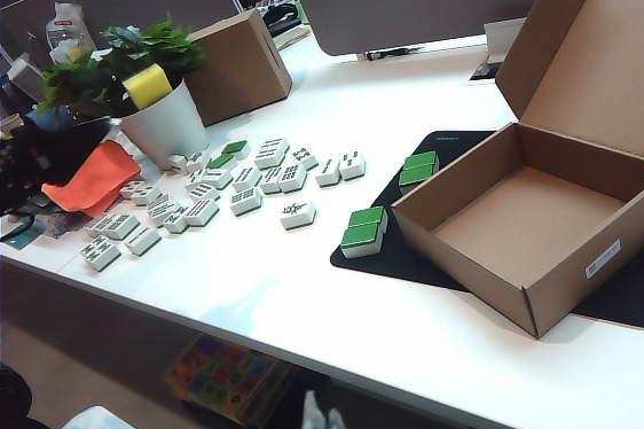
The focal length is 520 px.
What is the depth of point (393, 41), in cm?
106.4
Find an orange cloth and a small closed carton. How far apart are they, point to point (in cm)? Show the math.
Orange cloth: at (86, 180), depth ≈ 97.0 cm
Small closed carton: at (235, 65), depth ≈ 108.5 cm
Gap in the image plane ≈ 34.8 cm
Depth gap = 108.5 - 97.0 = 11.5 cm
Distance = sqrt(gap in the image plane^2 + depth gap^2) = sqrt(34.8^2 + 11.5^2) = 36.7 cm
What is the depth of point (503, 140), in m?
0.61
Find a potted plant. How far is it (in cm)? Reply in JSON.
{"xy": [173, 123], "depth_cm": 98.6}
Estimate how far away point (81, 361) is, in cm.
185.9
